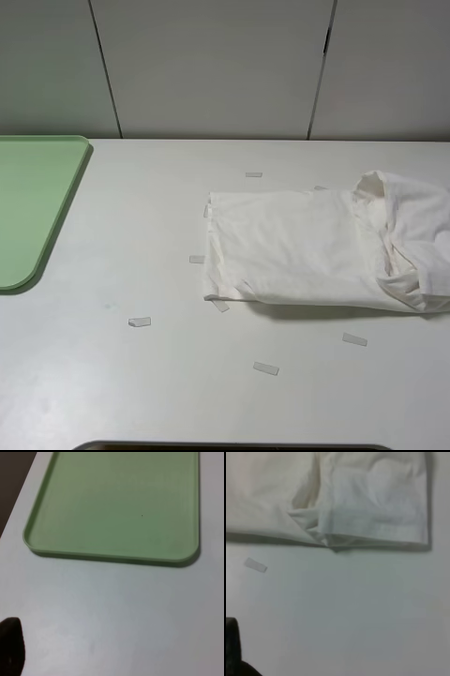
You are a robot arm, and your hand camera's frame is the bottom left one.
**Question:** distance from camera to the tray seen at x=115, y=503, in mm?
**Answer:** ~374 millimetres

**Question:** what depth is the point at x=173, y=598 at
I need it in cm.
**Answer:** ~29.8 centimetres

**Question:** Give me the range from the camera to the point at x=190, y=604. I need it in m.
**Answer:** ~0.292 metres

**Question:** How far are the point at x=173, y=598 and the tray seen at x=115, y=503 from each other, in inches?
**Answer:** ~7.0 inches

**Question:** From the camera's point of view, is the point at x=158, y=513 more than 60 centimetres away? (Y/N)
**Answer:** N

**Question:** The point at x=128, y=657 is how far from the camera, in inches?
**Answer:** ~10.6 inches

